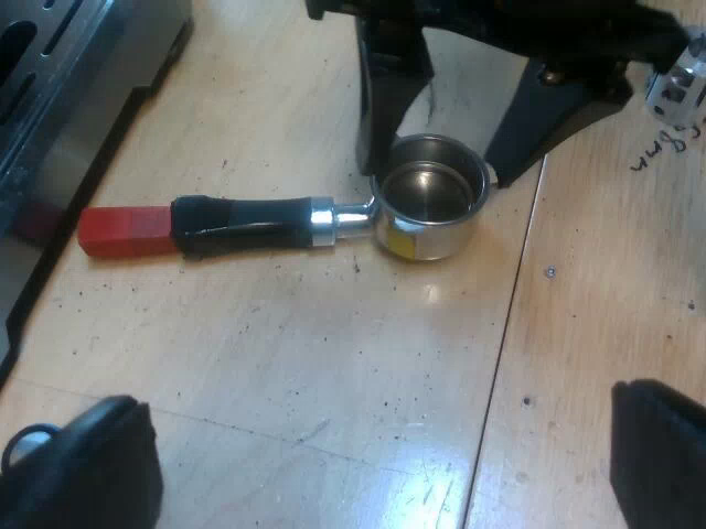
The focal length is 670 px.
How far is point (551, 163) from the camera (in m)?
0.376
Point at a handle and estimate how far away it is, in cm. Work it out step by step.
Position in the image: (210, 226)
Opposite edges: (172, 226), (332, 226)
Apparent size = 332 - 172 = 160 px
Actual size ~ 8.0 cm
Depth = focal length * actual size / apparent size = 670 * 8.0 / 160 = 33.5 cm
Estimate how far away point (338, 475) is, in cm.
30.3
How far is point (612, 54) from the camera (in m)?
0.255
